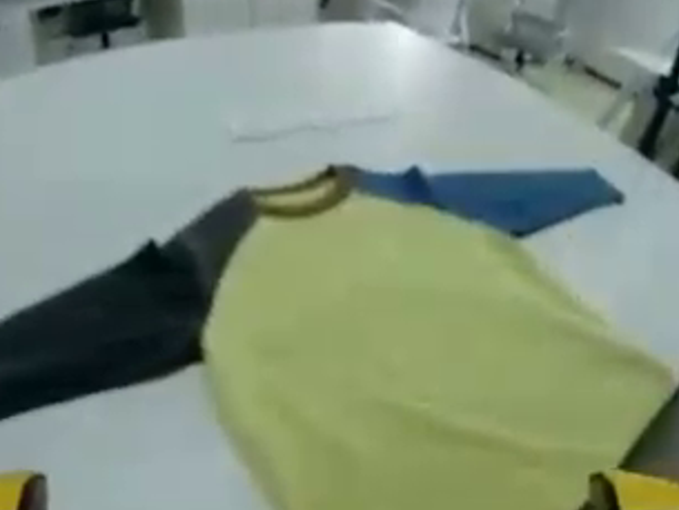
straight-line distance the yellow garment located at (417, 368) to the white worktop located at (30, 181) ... 52.1 cm
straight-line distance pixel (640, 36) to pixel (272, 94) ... 489.6 cm
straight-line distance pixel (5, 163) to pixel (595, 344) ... 76.5 cm
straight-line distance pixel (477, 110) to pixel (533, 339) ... 55.3 cm
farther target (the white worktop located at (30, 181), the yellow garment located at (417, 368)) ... the white worktop
